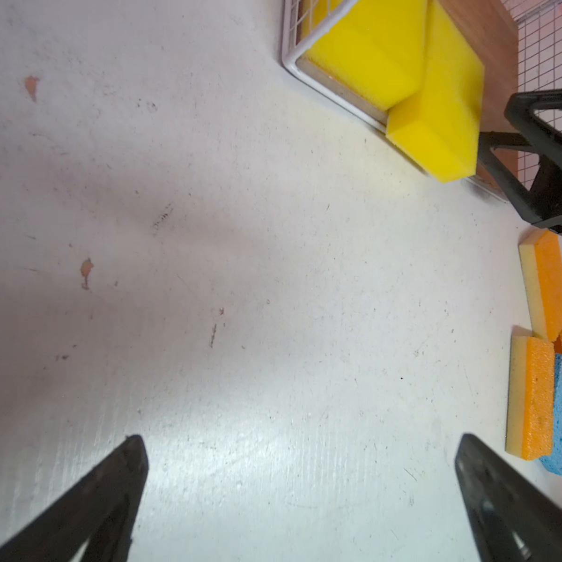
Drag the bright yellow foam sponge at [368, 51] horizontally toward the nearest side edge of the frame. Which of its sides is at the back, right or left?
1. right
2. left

2. left

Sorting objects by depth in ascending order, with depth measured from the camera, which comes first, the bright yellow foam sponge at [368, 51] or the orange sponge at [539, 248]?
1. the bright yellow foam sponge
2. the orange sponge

1. the bright yellow foam sponge

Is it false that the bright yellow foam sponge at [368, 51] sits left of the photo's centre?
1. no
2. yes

2. yes

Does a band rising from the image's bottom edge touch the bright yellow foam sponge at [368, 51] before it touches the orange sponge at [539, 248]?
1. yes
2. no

2. no

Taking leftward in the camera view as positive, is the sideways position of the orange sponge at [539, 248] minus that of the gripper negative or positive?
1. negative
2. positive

1. negative

